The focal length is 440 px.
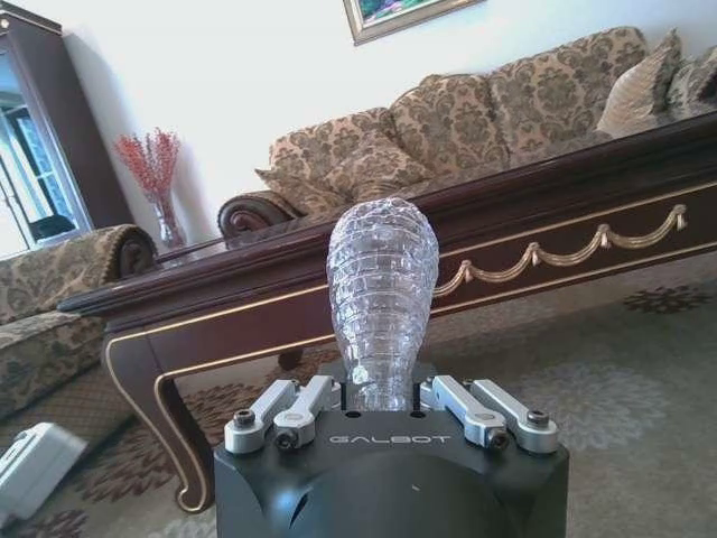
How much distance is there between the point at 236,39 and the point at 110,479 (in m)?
2.506

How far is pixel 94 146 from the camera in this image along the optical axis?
2842mm

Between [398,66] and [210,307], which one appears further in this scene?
[398,66]

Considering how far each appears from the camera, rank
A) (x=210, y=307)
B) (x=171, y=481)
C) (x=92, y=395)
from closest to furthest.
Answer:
(x=210, y=307) → (x=171, y=481) → (x=92, y=395)

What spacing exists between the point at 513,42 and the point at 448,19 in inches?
15.47

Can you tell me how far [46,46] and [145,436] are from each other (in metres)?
2.599

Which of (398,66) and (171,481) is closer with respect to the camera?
(171,481)

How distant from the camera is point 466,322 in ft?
5.000

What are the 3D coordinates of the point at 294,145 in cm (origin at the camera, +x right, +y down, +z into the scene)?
(-33.7, -72.3, 249.8)

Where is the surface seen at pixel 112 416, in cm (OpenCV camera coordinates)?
(-75.8, 45.6, 137.1)

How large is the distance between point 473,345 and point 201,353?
2.688ft

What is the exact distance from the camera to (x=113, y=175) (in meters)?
2.955

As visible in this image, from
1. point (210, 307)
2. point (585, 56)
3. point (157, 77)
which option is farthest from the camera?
point (157, 77)

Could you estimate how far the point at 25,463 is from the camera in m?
0.222

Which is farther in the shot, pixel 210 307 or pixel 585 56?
pixel 585 56

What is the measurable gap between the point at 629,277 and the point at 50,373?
1.765 metres

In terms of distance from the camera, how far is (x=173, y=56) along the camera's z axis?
2.764m

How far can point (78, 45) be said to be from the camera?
2824 mm

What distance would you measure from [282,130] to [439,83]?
1007 millimetres

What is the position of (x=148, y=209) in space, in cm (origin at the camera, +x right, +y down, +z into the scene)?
(-141.5, -43.5, 302.0)

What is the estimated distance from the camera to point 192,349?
0.835 meters

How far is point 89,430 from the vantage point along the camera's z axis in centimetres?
126.4

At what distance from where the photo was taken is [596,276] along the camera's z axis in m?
0.705
